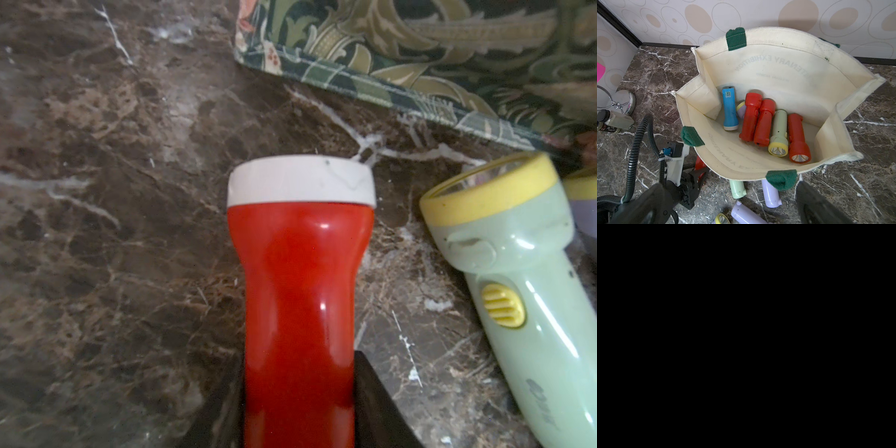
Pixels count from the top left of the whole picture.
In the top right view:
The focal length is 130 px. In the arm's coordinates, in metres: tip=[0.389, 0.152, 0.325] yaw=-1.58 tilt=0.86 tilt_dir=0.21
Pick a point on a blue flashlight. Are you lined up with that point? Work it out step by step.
Blue flashlight: at (729, 108)
Spot straight below the gripper: (748, 180)
Gap right in the image ≈ -0.066 m
Gap up in the image ≈ 0.167 m
Image right, in the arm's axes = (cos(yaw), sin(yaw)) = (cos(-1.58), sin(-1.58)) = (-0.009, -1.000)
Image up, in the arm's axes = (-sin(yaw), cos(yaw)) = (1.000, -0.009)
Move = gap right × image right + gap up × image up = -0.066 × (-0.009, -1.000) + 0.167 × (1.000, -0.009) = (0.168, 0.064) m
Target = tip + move = (0.389, 0.152) + (0.168, 0.064) = (0.557, 0.216) m
Length of the move = √(0.168² + 0.064²) = 0.180 m
Lined up (within 0.02 m)? 0.180 ≥ 0.02, so no
